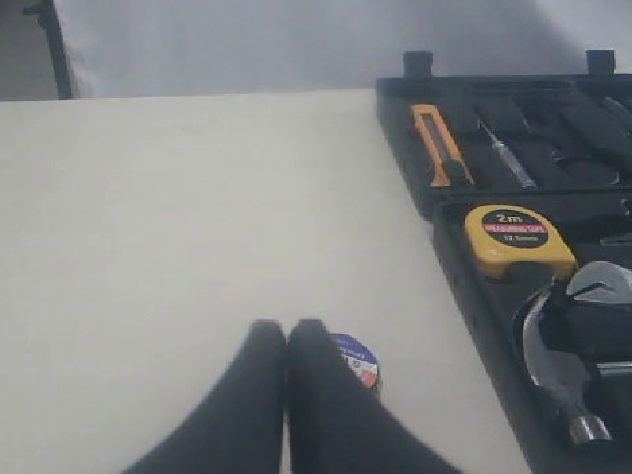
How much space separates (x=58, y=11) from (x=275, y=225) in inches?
13.97

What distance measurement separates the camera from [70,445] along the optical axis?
0.329 metres

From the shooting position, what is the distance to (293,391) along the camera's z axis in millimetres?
94

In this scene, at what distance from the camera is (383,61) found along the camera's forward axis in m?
0.701

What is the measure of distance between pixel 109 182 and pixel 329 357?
44.4cm

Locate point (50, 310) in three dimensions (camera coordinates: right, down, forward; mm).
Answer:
(-161, 44, 400)

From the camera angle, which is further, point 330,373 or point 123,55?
point 123,55

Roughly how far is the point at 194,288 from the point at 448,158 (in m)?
0.214

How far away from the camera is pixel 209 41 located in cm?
67.6

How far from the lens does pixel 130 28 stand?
0.660 m

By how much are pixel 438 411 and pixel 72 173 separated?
13.28 inches

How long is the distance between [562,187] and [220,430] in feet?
1.453

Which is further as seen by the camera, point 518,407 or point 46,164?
point 46,164

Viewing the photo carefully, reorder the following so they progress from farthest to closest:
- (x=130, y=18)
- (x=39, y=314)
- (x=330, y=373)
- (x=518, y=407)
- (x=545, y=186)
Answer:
1. (x=130, y=18)
2. (x=545, y=186)
3. (x=39, y=314)
4. (x=518, y=407)
5. (x=330, y=373)

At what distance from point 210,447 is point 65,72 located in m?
0.705

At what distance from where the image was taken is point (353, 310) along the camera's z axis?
0.412m

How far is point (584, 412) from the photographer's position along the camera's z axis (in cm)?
32.3

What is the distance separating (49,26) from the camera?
682mm

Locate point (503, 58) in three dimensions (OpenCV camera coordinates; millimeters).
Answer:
(199, -190, 708)

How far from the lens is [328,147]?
1.888 feet

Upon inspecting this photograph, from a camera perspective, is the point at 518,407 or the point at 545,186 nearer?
the point at 518,407

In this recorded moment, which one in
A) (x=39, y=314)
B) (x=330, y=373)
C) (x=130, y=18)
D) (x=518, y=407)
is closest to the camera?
(x=330, y=373)

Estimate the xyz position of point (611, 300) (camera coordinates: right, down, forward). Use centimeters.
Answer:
(15.5, 3.3, 36.1)
